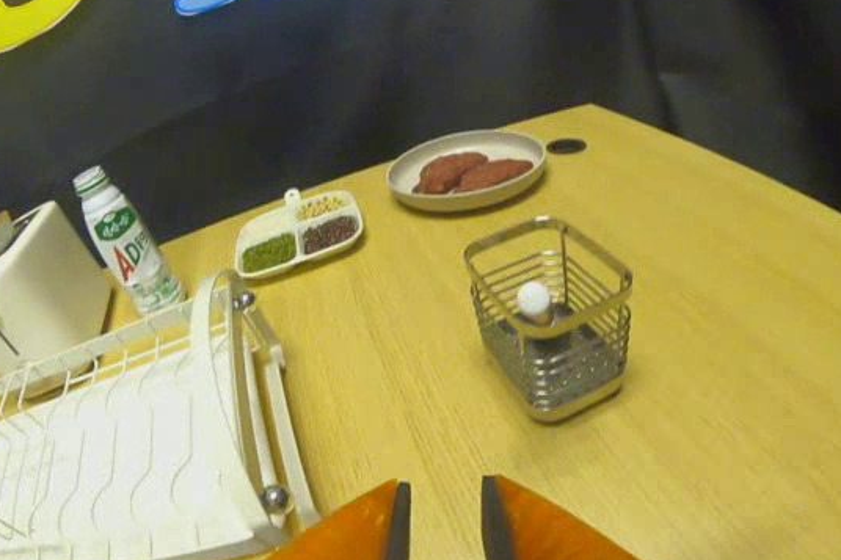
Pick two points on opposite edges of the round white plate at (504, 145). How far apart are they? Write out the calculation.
Real span ≈ 21.1 cm
Edges: (388, 182), (545, 159)
Span in the image = √((545 − 388)² + (182 − 159)²) = 159 px
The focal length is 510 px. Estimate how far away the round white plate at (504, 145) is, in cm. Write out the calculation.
Depth = focal length × real span ÷ span in the image = 510 × 21.1 ÷ 159 = 67.7 cm
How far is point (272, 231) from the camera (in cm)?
62.9
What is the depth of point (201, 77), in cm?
71.0
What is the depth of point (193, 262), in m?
0.633
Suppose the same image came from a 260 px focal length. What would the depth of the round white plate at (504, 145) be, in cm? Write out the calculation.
Depth = focal length × real span ÷ span in the image = 260 × 21.1 ÷ 159 = 34.5 cm
